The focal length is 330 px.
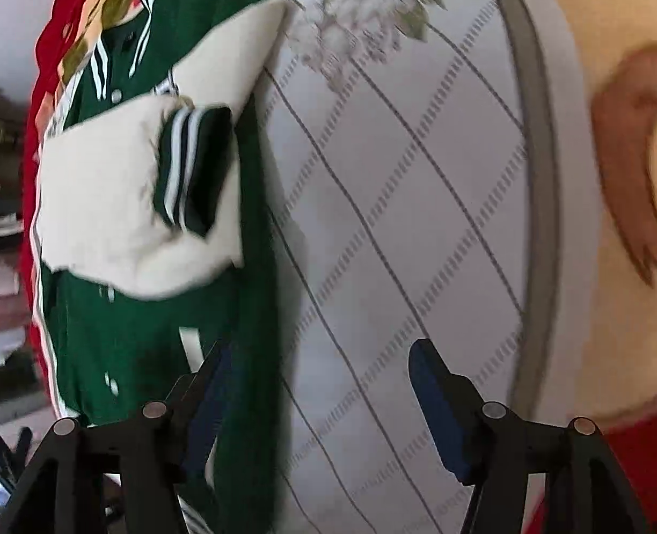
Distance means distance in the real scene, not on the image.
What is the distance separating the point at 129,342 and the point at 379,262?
10.79 inches

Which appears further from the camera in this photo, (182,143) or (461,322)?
(182,143)

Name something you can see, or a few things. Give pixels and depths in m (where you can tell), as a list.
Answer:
- cream sleeve (111, 206)
- jacket (154, 324): 0.268 m
- white diamond-pattern spread (406, 217): 0.161 m
- red floral blanket (648, 163)

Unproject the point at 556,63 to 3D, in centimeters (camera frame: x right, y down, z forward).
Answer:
(11.6, -10.1, 11.4)

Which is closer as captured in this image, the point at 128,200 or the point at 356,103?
the point at 356,103

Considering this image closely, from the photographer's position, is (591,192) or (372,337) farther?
(372,337)

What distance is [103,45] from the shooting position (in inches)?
12.02

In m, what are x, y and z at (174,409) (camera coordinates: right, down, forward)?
(-0.039, 0.037, 0.073)

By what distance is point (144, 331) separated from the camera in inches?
10.94

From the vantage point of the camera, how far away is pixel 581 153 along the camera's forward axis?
11.6cm

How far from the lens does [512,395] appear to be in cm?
14.4

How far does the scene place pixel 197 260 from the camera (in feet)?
0.756

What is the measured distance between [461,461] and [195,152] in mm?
232

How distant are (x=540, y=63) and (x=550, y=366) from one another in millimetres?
152

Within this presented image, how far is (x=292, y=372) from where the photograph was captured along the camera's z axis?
20.0 centimetres

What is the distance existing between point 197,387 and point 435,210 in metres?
0.128

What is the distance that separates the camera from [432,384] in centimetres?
8.6

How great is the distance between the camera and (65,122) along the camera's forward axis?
0.365 meters
